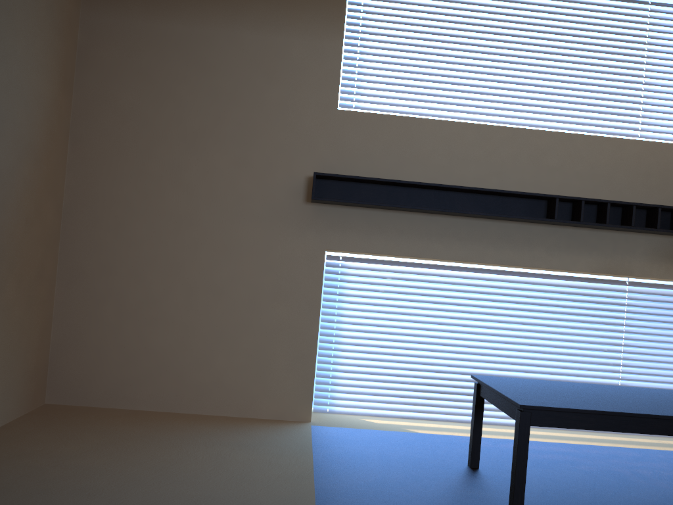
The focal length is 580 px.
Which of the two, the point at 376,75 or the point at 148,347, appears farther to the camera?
the point at 376,75

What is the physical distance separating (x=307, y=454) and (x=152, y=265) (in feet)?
6.37

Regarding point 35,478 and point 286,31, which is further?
point 286,31

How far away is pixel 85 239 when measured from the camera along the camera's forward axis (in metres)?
4.60

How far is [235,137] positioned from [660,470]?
4.04 m

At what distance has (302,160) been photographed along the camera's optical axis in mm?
4698

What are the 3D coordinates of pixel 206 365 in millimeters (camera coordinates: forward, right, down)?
(4647, -1035, 776)

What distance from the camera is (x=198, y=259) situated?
183 inches

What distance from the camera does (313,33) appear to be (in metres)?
4.71

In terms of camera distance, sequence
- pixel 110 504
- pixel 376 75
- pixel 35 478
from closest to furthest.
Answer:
pixel 110 504, pixel 35 478, pixel 376 75

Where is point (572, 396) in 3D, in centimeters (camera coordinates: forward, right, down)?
(344, 139, 76)

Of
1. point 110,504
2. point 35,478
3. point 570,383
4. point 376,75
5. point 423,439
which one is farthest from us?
point 376,75

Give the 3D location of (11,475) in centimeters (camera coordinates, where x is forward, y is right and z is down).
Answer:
(308, -172, 110)

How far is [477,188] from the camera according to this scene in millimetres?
4573

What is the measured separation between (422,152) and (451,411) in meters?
2.25

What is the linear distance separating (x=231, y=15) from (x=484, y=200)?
99.5 inches

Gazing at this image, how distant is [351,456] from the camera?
3.90m

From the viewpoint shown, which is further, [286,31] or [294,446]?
[286,31]

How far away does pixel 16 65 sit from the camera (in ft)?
12.1

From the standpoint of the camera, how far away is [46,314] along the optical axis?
14.6 feet

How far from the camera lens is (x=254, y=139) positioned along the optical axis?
4679mm

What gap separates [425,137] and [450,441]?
2.42 meters

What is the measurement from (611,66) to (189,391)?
181 inches
